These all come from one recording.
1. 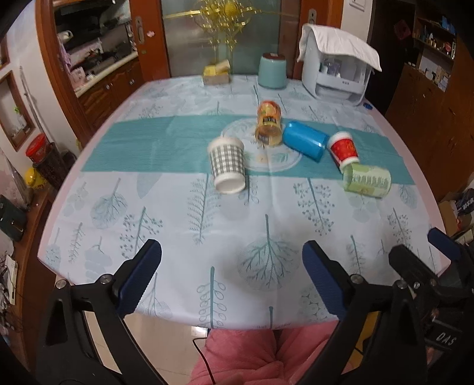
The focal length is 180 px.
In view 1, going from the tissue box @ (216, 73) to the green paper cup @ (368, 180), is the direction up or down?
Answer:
Down
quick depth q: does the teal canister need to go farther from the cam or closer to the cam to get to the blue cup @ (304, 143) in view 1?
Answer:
Closer
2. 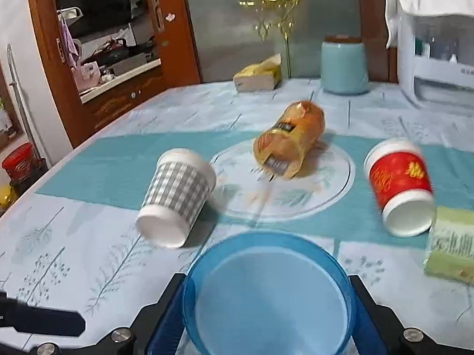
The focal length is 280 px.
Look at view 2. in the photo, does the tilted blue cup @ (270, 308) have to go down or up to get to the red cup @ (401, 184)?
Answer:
Up
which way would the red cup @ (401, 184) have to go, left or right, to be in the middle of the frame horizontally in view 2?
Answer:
Left
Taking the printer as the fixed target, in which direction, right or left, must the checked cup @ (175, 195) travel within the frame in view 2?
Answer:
Right
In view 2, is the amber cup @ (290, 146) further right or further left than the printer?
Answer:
Left
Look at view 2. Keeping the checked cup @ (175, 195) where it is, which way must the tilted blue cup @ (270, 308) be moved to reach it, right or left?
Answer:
Left
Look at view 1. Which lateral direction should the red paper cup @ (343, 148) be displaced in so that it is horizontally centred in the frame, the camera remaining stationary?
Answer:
Left
